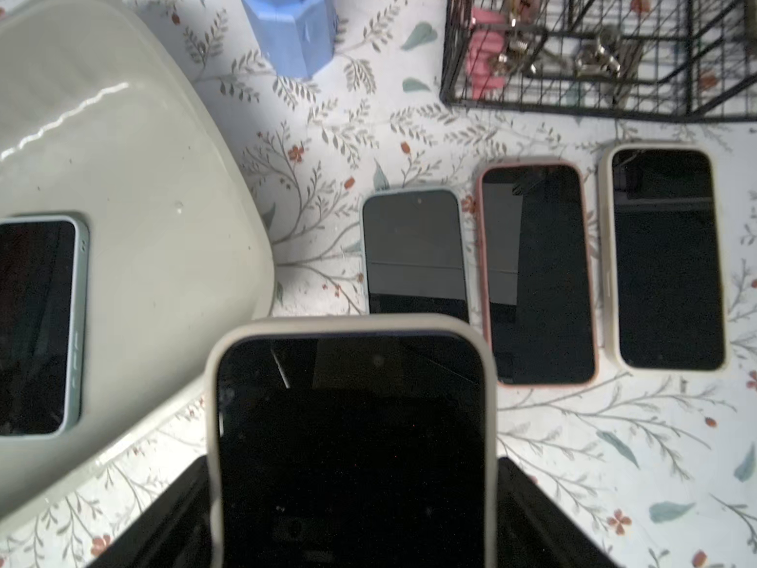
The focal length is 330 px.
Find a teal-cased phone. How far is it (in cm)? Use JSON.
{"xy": [416, 253], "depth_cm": 24.4}
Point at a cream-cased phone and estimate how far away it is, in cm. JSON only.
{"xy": [669, 258], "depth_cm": 23.7}
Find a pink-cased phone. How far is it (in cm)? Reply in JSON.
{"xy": [537, 274], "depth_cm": 23.9}
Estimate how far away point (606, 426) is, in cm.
23.1
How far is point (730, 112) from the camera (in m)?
0.252
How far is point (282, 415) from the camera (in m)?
0.081
